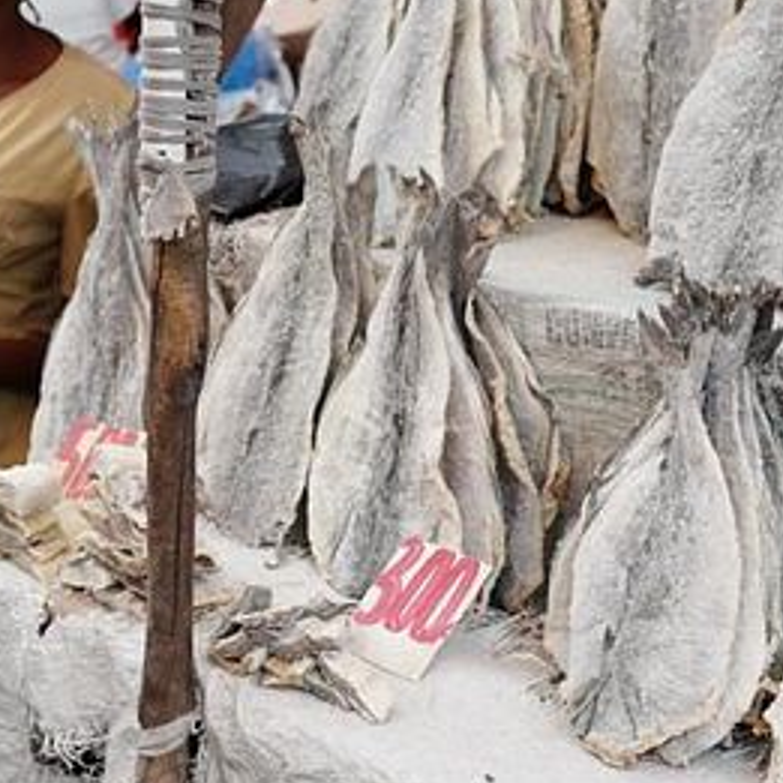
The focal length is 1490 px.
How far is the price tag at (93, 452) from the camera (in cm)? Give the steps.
Endpoints: (64, 496), (137, 431)
Actual size ≈ 13.4 cm
Apparent size = √((137 − 64)² + (496 − 431)²) = 98 px
Distance = focal length × actual size ÷ apparent size = 1490 × 13.4 ÷ 98 = 203.7 cm
